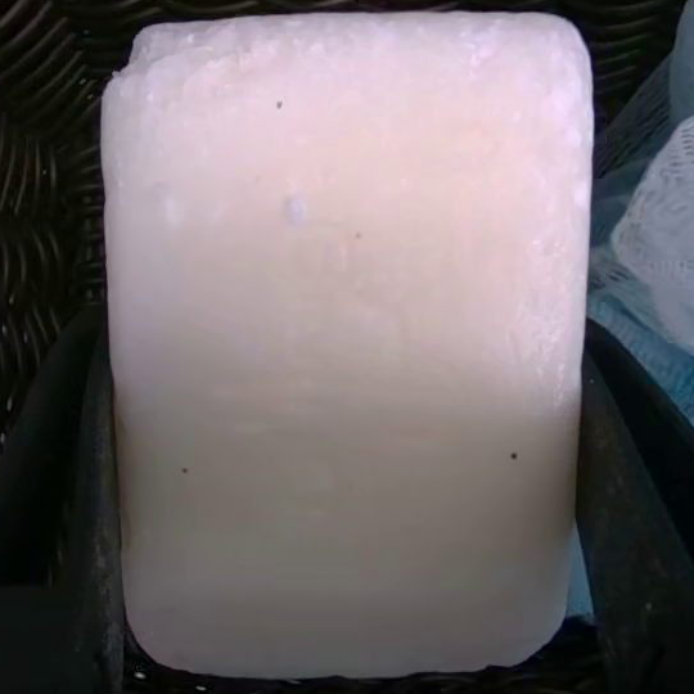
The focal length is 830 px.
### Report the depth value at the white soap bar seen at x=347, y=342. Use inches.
4.2 in

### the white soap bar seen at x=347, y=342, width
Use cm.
6.2 cm

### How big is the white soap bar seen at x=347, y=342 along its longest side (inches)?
3.5 in

